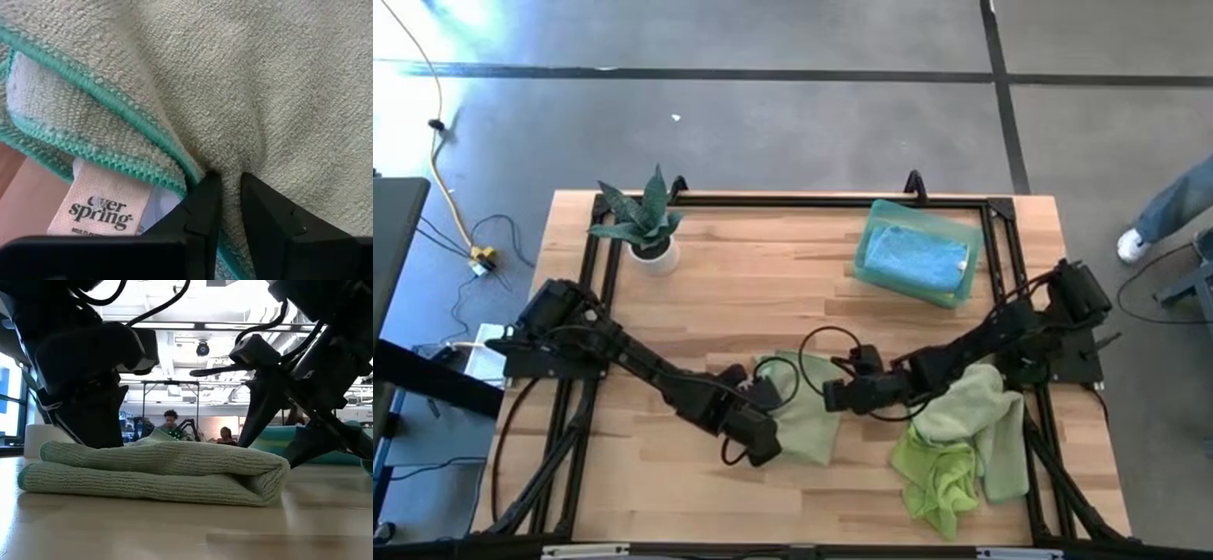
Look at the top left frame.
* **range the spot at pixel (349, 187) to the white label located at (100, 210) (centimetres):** 9.7
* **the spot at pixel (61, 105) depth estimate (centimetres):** 8.0
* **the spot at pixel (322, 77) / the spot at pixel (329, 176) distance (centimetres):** 4.2
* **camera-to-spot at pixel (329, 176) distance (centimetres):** 9.6
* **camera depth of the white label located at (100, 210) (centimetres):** 9.3
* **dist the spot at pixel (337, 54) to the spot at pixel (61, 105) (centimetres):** 10.9
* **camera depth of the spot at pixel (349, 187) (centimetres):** 9.6
